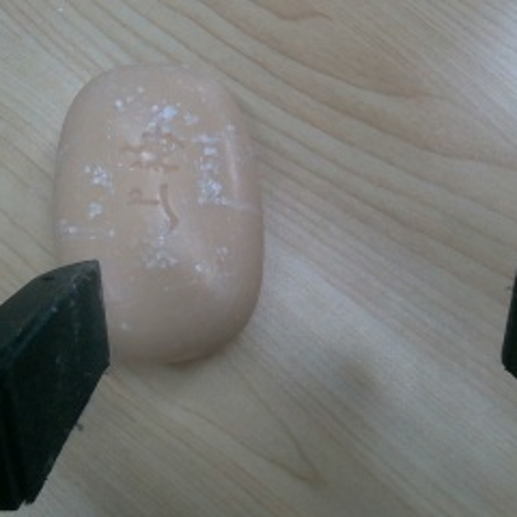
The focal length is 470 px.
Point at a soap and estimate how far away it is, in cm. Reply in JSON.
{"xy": [156, 182], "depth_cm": 12.4}
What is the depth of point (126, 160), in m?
0.125
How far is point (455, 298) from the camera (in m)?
0.150
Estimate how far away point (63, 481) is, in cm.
12.5
